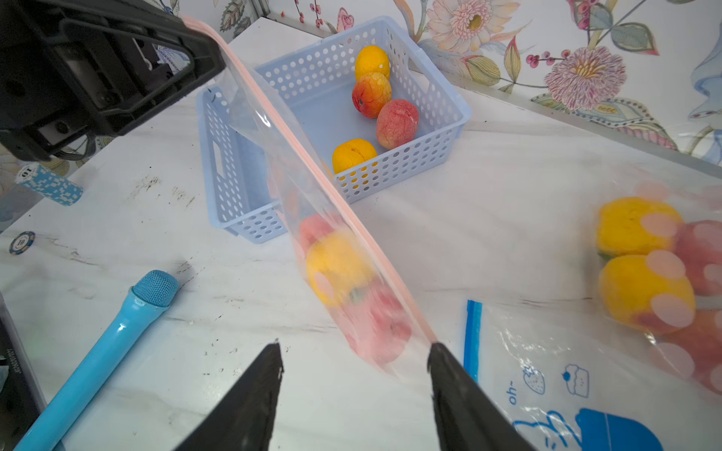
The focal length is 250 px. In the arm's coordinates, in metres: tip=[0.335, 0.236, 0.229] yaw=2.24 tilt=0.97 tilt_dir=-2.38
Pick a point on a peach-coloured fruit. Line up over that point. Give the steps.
Peach-coloured fruit: at (397, 126)
Where the gripper would land: (378, 363)
Gap right in the picture ≈ 0.039 m
Gap up in the picture ≈ 0.275 m
Picture right, in the arm's axes = (cos(yaw), sin(yaw)) = (cos(2.24), sin(2.24)) = (-0.620, 0.784)
Picture up, in the arm's axes = (-sin(yaw), cos(yaw)) = (-0.784, -0.620)
Move = gap right · picture right + gap up · picture up = 0.039 · (-0.620, 0.784) + 0.275 · (-0.784, -0.620) = (-0.240, -0.140) m
New position = tip + move = (0.335, 0.236) + (-0.240, -0.140) = (0.095, 0.096) m
Length of the move = √((-0.240)² + (-0.140)²) = 0.278 m
Lined up before moving (within 0.02 m)? 0.278 ≥ 0.02, so no
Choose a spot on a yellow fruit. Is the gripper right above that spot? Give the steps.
Yellow fruit: at (372, 60)
Where the gripper would land: (378, 363)
Gap right in the picture ≈ 0.008 m (as if seen from straight overhead; perspective puts the point's pixel left of the landing spot)
Gap up in the picture ≈ 0.402 m
Picture right, in the arm's axes = (cos(yaw), sin(yaw)) = (cos(2.24), sin(2.24)) = (-0.620, 0.784)
Picture up, in the arm's axes = (-sin(yaw), cos(yaw)) = (-0.784, -0.620)
Move = gap right · picture right + gap up · picture up = 0.008 · (-0.620, 0.784) + 0.402 · (-0.784, -0.620) = (-0.320, -0.243) m
New position = tip + move = (0.335, 0.236) + (-0.320, -0.243) = (0.015, -0.007) m
Length of the move = √((-0.320)² + (-0.243)²) = 0.402 m
Lined up (within 0.02 m)? 0.402 ≥ 0.02, so no
